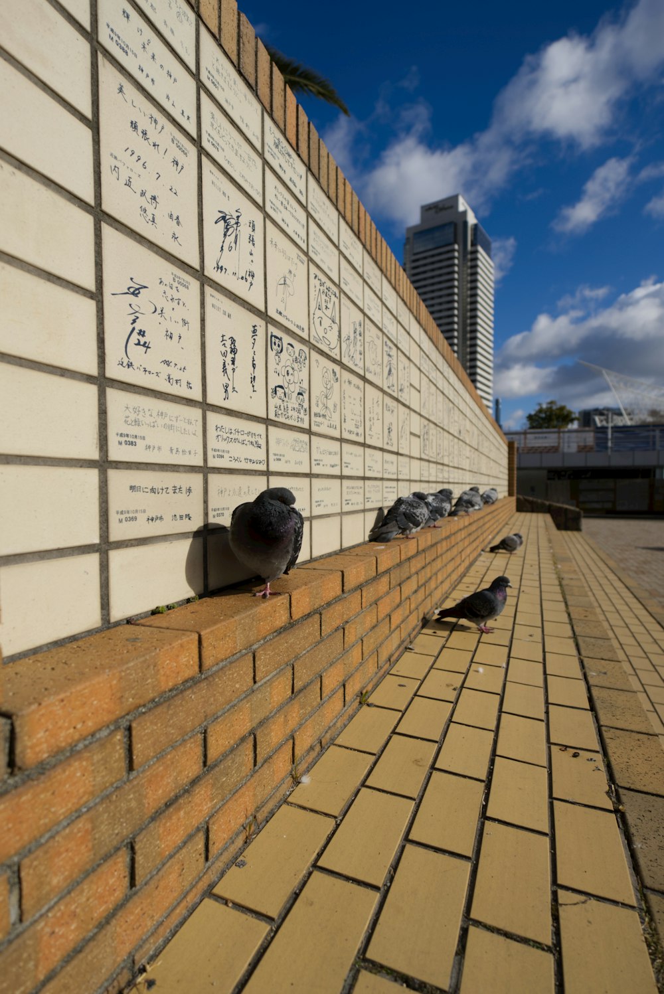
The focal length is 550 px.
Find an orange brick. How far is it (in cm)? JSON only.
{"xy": [105, 826], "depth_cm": 45.6}
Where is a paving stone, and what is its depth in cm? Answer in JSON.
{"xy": [514, 882], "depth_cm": 58.8}
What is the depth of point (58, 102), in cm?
51.2
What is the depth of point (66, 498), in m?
0.527
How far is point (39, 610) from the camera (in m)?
0.503
